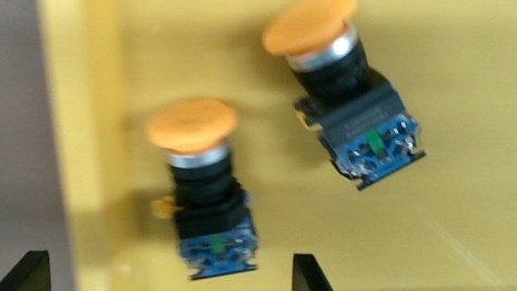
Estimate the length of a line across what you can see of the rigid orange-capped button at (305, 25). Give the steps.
Real size ≈ 3.6 cm
Endpoints: (262, 37), (352, 14)
Apparent size = √((352 − 262)² + (37 − 14)²) = 93 px
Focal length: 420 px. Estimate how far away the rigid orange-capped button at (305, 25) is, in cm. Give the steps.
Depth = focal length × real size ÷ apparent size = 420 × 3.6 ÷ 93 = 16.3 cm
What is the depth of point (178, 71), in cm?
19.0
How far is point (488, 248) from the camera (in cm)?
22.8
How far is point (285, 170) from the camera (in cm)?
20.9
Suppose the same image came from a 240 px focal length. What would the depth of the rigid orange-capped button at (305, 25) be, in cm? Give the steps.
Depth = focal length × real size ÷ apparent size = 240 × 3.6 ÷ 93 = 9.3 cm
